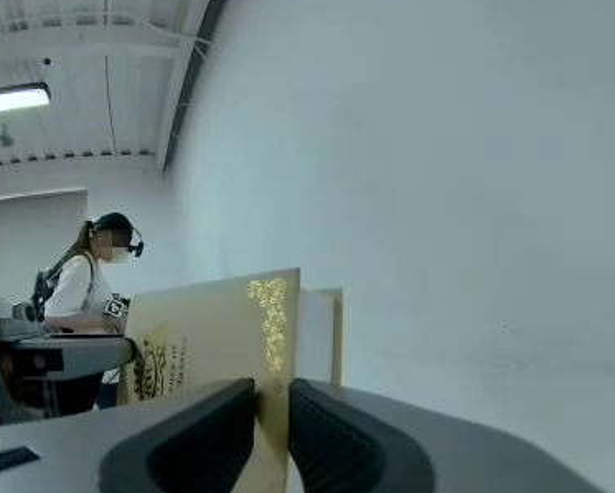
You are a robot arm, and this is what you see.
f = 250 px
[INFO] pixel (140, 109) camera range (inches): 68
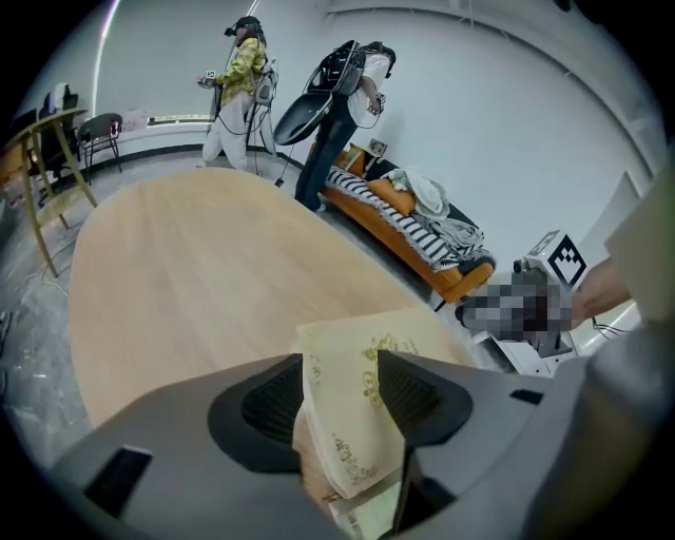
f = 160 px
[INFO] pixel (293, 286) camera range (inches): 9
